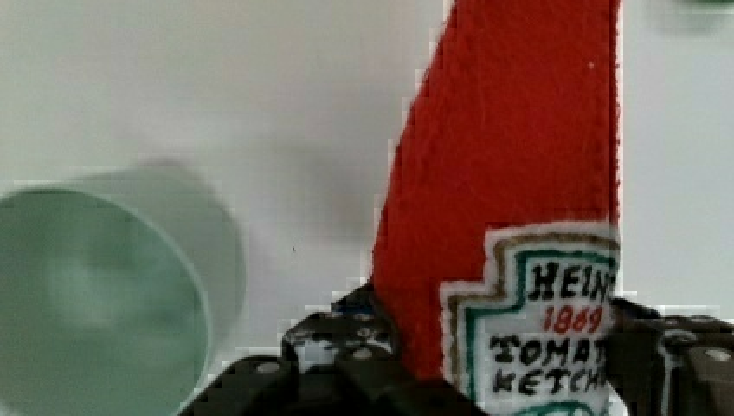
The green cup seen at (96, 293) lies at roughly 11.0 inches from the camera.
Measured from the camera, the surface at (347, 227) is 11.1 inches away.
In this photo, of the surface at (85, 307) and the surface at (589, 319), the one closer to the camera is the surface at (589, 319).
When the surface at (108, 68) and the surface at (554, 319) are compared by camera distance, the farther is the surface at (108, 68).
Relative to the camera, the surface at (85, 226) sits at a depth of 10.9 inches.
The straight-line distance between the green cup seen at (96, 293) and the surface at (85, 226) is 1.4 inches.
